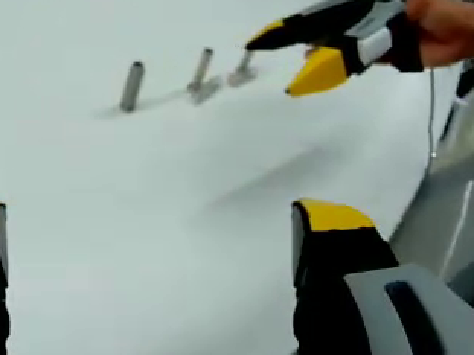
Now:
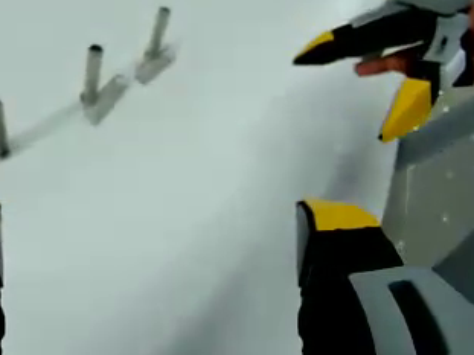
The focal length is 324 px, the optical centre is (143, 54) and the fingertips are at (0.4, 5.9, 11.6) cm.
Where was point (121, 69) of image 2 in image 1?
[219, 72]
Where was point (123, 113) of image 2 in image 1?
[218, 104]
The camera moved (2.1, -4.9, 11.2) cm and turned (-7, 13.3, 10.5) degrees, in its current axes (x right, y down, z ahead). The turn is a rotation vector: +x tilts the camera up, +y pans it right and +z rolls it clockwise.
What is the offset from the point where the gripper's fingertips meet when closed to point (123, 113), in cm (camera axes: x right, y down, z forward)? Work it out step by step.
Same point in image 1: (218, 104)
Lens distortion: small
With the camera's turn undone = (218, 104) rotated by (7, -13.3, -10.5) degrees = (145, 56)
Disparity in y = 56 - 113 = -57 px
Pixels from centre = 56 - 54 = 2 px
Depth = (focal length × move down - pixels from centre × move ahead) / disparity = (324 × (-4.9) - 2 × 11.2) / (-57) = (-1587.6 - 22.4) / (-57) = -1610 / (-57) = 28.2 cm
Right of the camera = (x - centre x) × depth / focal length = (123 - 143) × 28.2 / 324 = -1.7 cm
Down from the camera = (y - centre y) × depth / focal length = (113 - 54) × 28.2 / 324 = 5.1 cm
From the fingertips = (right, down, depth) - fingertips = (-1.7, 5.1, 28.2) - (0.4, 5.9, 11.6) = (-2.1, -0.8, 16.6) cm
Between the fingers? no
